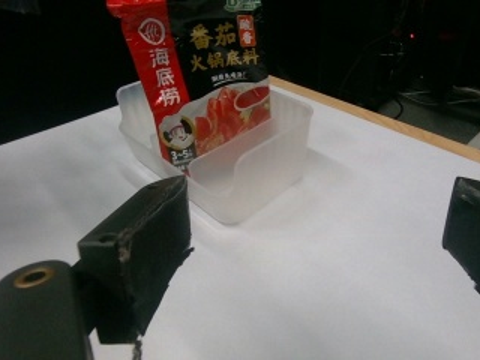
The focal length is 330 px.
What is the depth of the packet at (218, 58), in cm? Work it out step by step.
True size ≈ 13.5 cm
Edge pixels: (143, 86), (261, 43)
Size in the image = √((261 − 143)² + (86 − 43)²) = 126 px
Depth = focal length × true size ÷ size in the image = 330 × 13.5 ÷ 126 = 35.4 cm
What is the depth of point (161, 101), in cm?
34.3
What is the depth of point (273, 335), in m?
0.259
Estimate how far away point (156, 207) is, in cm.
7.7
